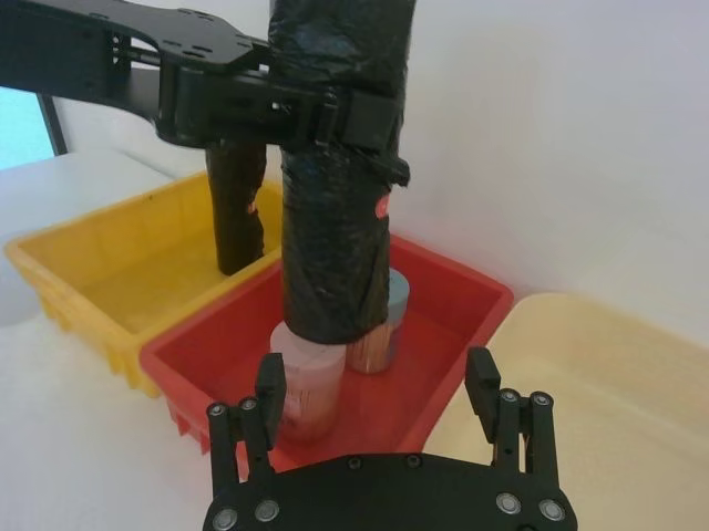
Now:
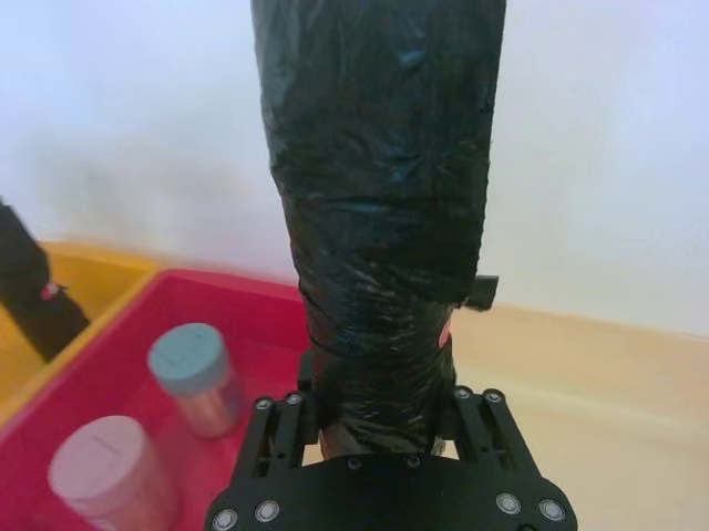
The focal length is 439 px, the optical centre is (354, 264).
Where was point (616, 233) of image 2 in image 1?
out of view
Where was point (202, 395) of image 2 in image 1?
[380, 328]
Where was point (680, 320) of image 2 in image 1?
out of view
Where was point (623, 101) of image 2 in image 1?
out of view
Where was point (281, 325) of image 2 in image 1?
[439, 297]
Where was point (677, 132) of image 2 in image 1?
out of view
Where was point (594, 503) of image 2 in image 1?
out of view
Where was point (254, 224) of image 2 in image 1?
[446, 199]
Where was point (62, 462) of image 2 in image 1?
[281, 337]
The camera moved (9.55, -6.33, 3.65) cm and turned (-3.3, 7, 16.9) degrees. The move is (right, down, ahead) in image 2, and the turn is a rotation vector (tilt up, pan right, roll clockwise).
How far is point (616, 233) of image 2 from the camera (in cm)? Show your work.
In image 1: out of view, so can't triangulate
Depth ≈ 27.2 cm
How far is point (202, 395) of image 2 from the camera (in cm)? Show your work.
In image 1: (380, 328)
Lens distortion: small
With the camera's turn undone = (380, 328) rotated by (3.3, -7, -16.9) degrees = (341, 300)
Shift in x = 341 − 202 = 139 px
Pixels from centre = 341 − 354 = -13 px
Depth = (focal length × move right − pixels from centre × move ahead) ÷ shift = (439 × 9.55 − (-13) × 3.65) ÷ 139 = (4192.45 − (-47.45)) ÷ 139 = 4239.9 ÷ 139 = 30.5 cm
